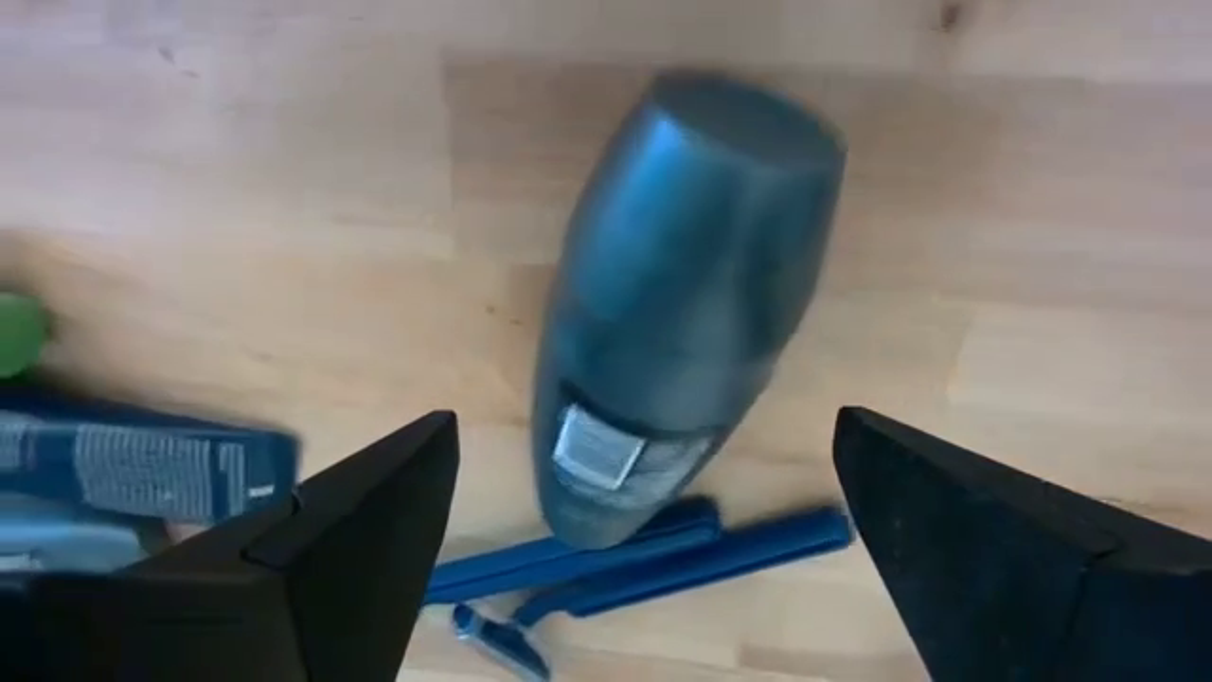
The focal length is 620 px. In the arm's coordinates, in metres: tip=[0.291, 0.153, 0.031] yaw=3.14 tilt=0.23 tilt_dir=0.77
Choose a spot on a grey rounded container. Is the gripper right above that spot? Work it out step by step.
Grey rounded container: at (677, 294)
Going straight down, the gripper lands at: (666, 421)
Error right in the image ≈ 0.000 m
Error up in the image ≈ 0.026 m
Image right, in the arm's axes = (cos(yaw), sin(yaw)) = (cos(3.14), sin(3.14)) = (-1.000, 0.002)
Image up, in the arm's axes = (-sin(yaw), cos(yaw)) = (-0.002, -1.000)
Move = error right × image right + error up × image up = 0.000 × (-1.000, 0.002) + 0.026 × (-0.002, -1.000) = (0.000, -0.026) m
Goal = tip + move = (0.291, 0.153) + (0.000, -0.026) = (0.291, 0.127) m
Length of the move = √(0.000² + (-0.026)²) = 0.026 m
Lined up (within 0.02 m)? 0.026 ≥ 0.02, so no
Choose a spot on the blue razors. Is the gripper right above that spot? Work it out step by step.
Blue razors: at (625, 565)
Going straight down, the gripper lands at: (666, 421)
Error right in the image ≈ -0.010 m
Error up in the image ≈ -0.072 m
Image right, in the arm's axes = (cos(yaw), sin(yaw)) = (cos(3.14), sin(3.14)) = (-1.000, 0.002)
Image up, in the arm's axes = (-sin(yaw), cos(yaw)) = (-0.002, -1.000)
Move = error right × image right + error up × image up = -0.010 × (-1.000, 0.002) + (-0.072) × (-0.002, -1.000) = (0.010, 0.072) m
Goal = tip + move = (0.291, 0.153) + (0.010, 0.072) = (0.301, 0.225) m
Length of the move = √(0.010² + 0.072²) = 0.073 m
Lined up (within 0.02 m)? 0.073 ≥ 0.02, so no
